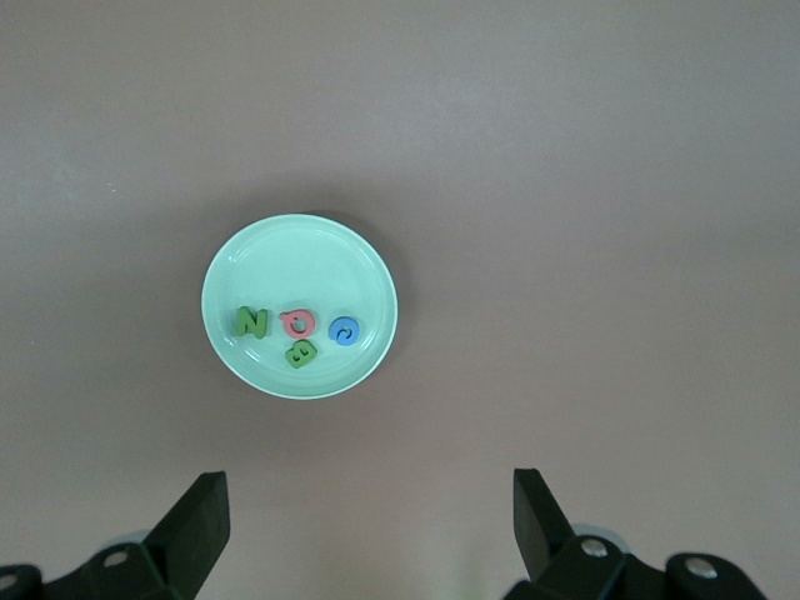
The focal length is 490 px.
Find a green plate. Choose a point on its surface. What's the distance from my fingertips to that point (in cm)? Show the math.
Where the fingertips would meet: at (370, 478), depth ≈ 16.4 cm
Green plate: at (288, 263), depth ≈ 50.2 cm
Forward = object depth - fingertip depth = 50.2 - 16.4 = 33.8 cm
Right of the fingertips ≈ -10.8 cm
Down from the fingertips ≈ -10.0 cm
Distance = √(forward² + right² + down²) = √(33.8² + (-10.8)² + (-10.0)²) = 36.9 cm
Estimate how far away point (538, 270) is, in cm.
52.0
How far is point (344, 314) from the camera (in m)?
0.521
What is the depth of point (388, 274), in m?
0.487
